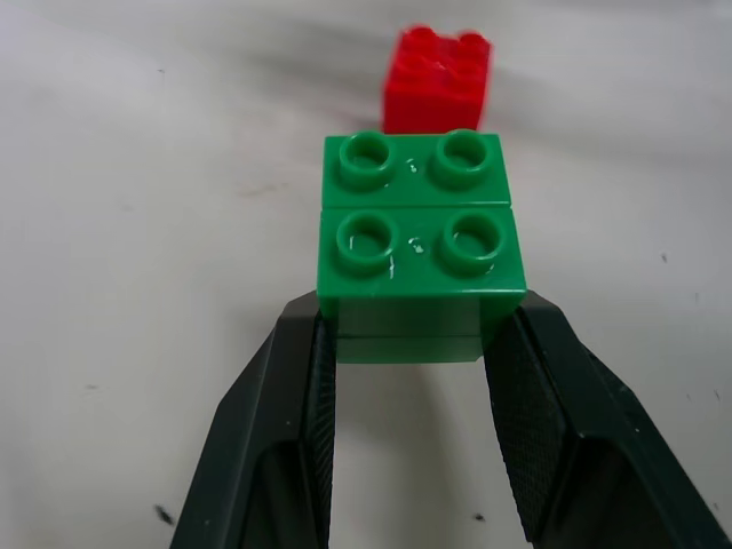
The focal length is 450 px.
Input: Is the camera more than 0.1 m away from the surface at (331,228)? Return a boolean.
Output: False
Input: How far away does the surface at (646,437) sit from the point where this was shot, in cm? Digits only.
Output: 6.1
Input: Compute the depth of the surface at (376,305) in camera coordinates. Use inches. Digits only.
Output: 3.1
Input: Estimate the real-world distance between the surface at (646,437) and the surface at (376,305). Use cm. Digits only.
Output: 4.4
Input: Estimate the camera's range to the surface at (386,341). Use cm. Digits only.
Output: 9.4
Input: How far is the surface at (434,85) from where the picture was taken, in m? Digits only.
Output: 0.138
